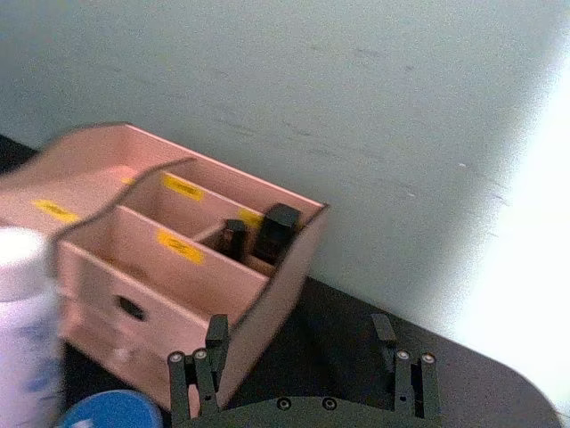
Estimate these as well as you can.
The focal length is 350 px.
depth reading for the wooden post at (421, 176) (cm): wooden post not visible
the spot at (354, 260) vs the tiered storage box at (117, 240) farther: spot at (354, 260)
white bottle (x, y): (21, 303)
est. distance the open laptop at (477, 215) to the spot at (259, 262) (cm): not in frame
